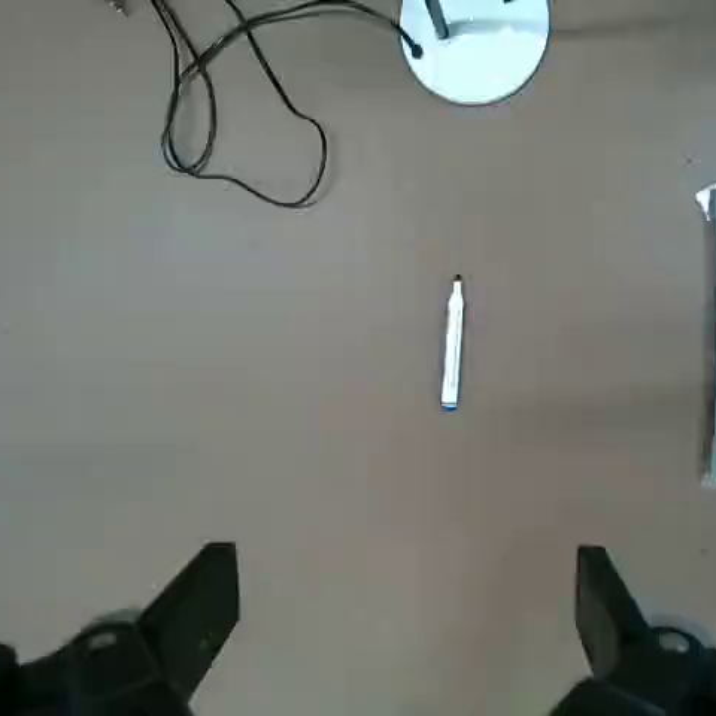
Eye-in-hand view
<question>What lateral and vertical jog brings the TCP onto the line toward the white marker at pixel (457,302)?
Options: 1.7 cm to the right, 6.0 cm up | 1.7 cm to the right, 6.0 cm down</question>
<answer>1.7 cm to the right, 6.0 cm up</answer>
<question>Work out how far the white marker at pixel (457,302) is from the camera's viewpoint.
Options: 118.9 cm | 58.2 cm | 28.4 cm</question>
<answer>58.2 cm</answer>
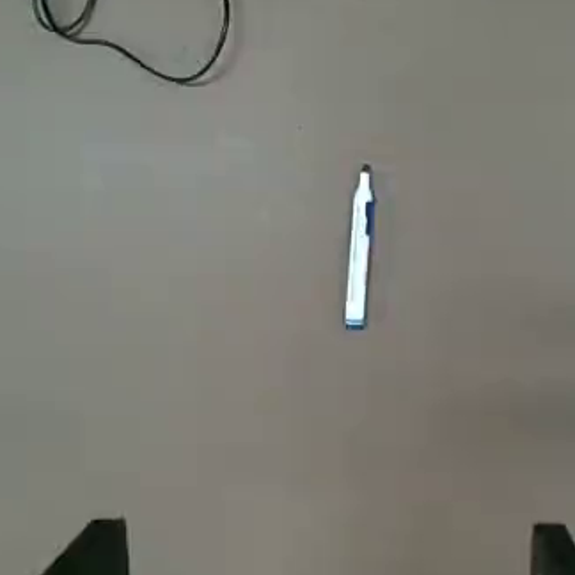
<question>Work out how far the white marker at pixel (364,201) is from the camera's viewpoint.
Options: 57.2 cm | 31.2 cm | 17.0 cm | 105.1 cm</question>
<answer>57.2 cm</answer>
